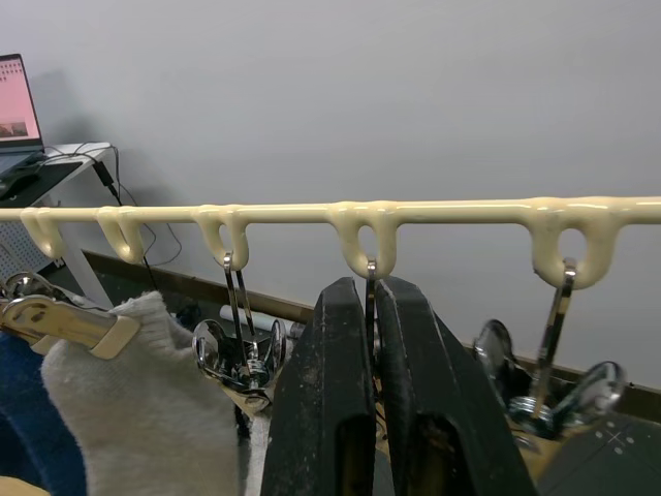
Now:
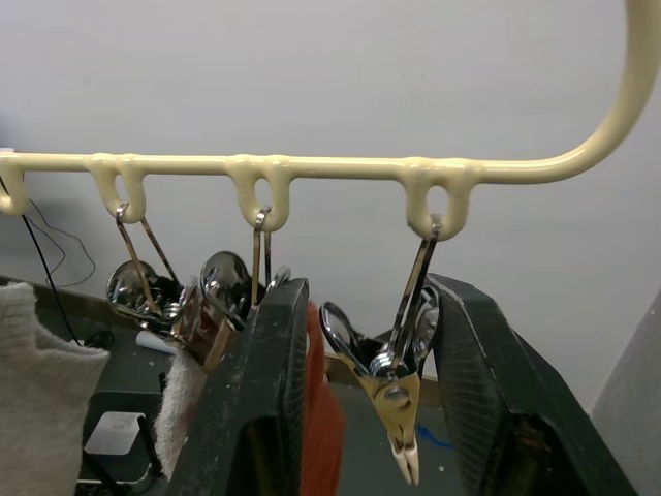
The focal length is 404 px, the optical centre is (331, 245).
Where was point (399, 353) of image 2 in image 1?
on the gripper
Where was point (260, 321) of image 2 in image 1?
on the gripper
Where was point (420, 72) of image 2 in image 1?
[494, 40]
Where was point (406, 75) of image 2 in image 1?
[478, 44]
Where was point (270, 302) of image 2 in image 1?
on the gripper
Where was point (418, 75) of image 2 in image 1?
[492, 43]
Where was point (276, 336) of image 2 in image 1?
on the gripper
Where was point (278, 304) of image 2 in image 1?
on the gripper
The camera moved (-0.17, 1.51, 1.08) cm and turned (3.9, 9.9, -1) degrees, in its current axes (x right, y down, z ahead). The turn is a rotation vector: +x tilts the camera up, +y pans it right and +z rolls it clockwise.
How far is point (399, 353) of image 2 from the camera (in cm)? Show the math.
Same point in image 1: it moves with the camera, so can't triangulate
Depth ≈ 8.9 cm
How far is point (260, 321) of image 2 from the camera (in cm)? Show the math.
Same point in image 1: it moves with the camera, so can't triangulate
Depth ≈ 7.7 cm
